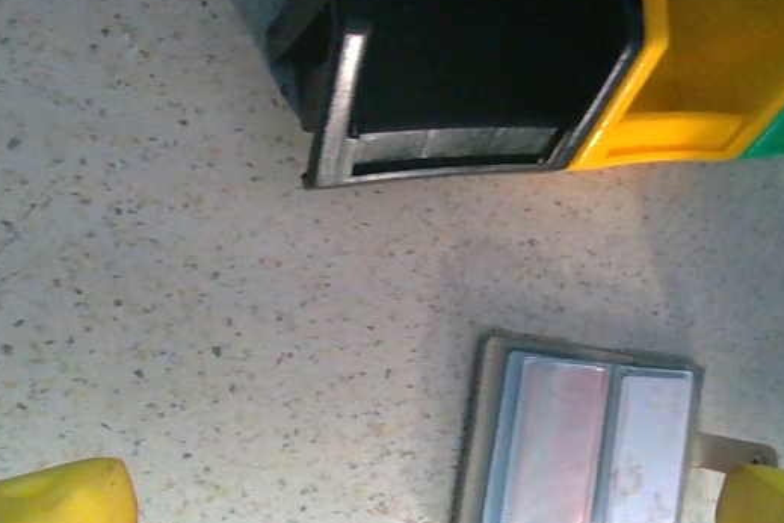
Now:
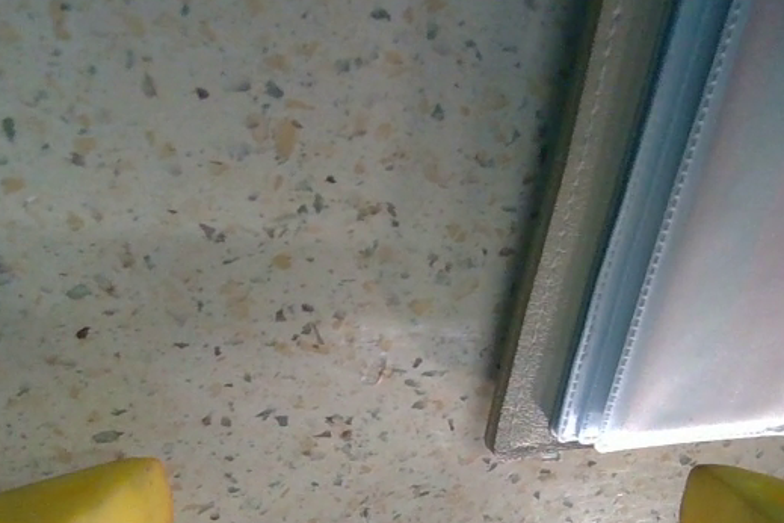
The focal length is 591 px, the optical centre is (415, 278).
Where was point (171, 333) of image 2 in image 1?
[332, 507]
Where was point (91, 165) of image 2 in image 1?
[317, 443]
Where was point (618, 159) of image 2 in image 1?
[491, 429]
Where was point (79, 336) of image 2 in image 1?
[301, 509]
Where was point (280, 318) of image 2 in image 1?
[371, 499]
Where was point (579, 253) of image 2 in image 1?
[481, 465]
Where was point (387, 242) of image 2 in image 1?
[410, 465]
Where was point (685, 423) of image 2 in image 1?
out of view
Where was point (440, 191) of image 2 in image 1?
[429, 444]
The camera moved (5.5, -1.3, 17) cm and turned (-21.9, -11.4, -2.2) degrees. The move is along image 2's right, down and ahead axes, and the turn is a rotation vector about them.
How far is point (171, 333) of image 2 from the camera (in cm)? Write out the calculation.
In image 1: (332, 507)
Lens distortion: small
Corrected for the turn = (332, 507) rotated by (21.9, 11.4, 2.2) degrees = (449, 268)
Disparity in x = 449 - 171 = 278 px
Pixels from centre = 449 - 415 = 34 px
Depth = (focal length × move right - pixels from centre × move ahead) / disparity = (591 × 5.5 - 34 × 17) / 278 = (3250.5 - 578) / 278 = 2672.5 / 278 = 9.6 cm
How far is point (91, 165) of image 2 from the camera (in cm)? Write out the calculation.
In image 1: (317, 443)
Lens distortion: small
Corrected for the turn = (317, 443) rotated by (21.9, 11.4, 2.2) degrees = (436, 210)
Disparity in x = 436 - 91 = 345 px
Pixels from centre = 436 - 415 = 21 px
Depth = (focal length × move right - pixels from centre × move ahead) / disparity = (591 × 5.5 - 21 × 17) / 345 = (3250.5 - 357) / 345 = 2893.5 / 345 = 8.4 cm
